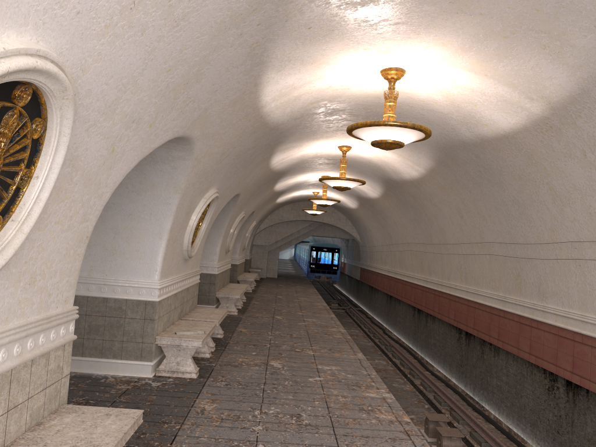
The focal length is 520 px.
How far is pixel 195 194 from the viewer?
727 centimetres

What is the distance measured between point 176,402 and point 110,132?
11.1 ft

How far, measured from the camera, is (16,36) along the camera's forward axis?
85.2 inches

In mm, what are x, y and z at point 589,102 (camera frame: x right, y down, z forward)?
(2866, -1186, 5067)

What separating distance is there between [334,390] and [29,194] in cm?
492

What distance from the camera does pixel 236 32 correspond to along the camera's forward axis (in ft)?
12.9

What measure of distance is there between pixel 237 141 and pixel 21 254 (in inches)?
173

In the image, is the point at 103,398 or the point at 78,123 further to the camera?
the point at 103,398

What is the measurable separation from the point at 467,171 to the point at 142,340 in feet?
19.4

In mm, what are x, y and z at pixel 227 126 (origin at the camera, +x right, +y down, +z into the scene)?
(-830, -1154, 6110)

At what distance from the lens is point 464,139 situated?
25.7 feet

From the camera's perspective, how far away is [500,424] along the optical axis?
29.7 feet

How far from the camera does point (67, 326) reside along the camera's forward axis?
12.7 ft

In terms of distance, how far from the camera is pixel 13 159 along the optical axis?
2568 mm

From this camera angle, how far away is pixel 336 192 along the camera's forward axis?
64.0 ft

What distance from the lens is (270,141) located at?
8.58m

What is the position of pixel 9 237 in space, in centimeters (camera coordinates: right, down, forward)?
(-152, 7, 271)

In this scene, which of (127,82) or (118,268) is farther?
(118,268)

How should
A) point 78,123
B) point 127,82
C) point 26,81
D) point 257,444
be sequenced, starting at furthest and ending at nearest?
1. point 257,444
2. point 127,82
3. point 78,123
4. point 26,81

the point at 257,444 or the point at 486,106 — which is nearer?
the point at 257,444

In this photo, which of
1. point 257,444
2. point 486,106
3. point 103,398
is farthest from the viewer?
point 486,106

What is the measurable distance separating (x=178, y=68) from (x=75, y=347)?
439cm

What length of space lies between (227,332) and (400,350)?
575 centimetres
